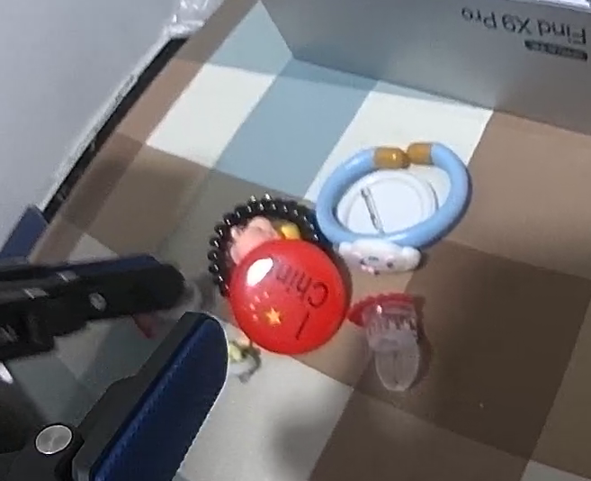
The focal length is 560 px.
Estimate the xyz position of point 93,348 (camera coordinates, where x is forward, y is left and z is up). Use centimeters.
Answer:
(25.7, 10.1, -5.4)

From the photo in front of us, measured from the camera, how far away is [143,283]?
207mm

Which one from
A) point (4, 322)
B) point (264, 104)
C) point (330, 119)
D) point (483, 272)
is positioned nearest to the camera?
point (4, 322)

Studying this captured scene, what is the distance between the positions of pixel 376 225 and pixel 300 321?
0.046 m

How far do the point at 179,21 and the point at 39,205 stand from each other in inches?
18.93

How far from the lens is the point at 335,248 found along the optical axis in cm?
20.9

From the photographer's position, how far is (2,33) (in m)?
0.869

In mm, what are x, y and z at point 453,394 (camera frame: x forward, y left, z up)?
(168, -48, -50)

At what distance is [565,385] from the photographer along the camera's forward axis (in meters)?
0.151

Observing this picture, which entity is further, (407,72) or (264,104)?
(264,104)

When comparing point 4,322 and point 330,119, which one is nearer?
point 4,322

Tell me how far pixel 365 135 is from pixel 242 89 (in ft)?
0.309

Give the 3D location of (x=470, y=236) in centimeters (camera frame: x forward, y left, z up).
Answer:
(19.3, -6.2, 0.1)

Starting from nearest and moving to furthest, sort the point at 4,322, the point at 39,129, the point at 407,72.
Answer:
the point at 4,322
the point at 407,72
the point at 39,129

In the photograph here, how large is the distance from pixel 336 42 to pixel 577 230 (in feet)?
0.473

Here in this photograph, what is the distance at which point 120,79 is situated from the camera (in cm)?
108.8

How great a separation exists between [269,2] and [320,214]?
11.9cm

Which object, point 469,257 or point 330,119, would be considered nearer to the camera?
point 469,257

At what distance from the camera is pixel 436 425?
0.543 ft

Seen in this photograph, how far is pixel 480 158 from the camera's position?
0.207 meters

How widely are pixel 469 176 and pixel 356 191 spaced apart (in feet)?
0.150

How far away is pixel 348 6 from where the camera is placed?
0.717ft

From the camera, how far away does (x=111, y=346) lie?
0.251 metres
